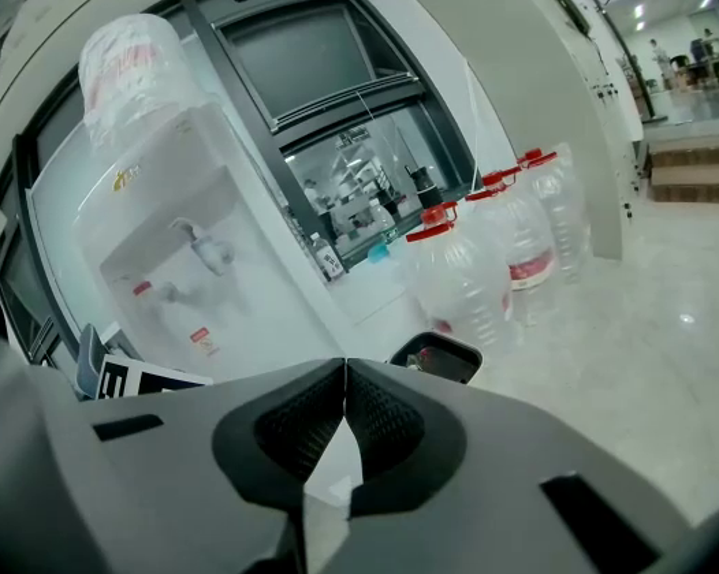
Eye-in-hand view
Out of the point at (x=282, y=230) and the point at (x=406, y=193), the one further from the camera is the point at (x=406, y=193).
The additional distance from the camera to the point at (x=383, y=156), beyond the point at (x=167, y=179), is 38.1 inches.
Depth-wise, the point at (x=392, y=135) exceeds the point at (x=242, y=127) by 20.7 inches.
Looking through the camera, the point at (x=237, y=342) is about 10.7 inches away.
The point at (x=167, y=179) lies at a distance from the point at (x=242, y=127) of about 31.5 inches.
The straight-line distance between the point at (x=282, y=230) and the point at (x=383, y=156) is 47.3 inches.
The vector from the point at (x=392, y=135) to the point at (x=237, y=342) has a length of 59.2 inches.
